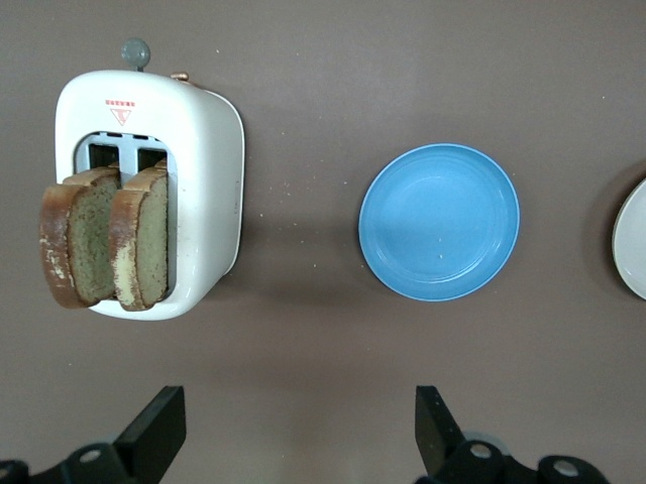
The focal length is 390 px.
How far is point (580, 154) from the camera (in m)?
0.483
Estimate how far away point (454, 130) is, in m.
0.476
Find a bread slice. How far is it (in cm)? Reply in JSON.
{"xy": [75, 212], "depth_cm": 27.8}
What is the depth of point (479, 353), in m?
0.549
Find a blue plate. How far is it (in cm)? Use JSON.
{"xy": [440, 216], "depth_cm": 49.7}
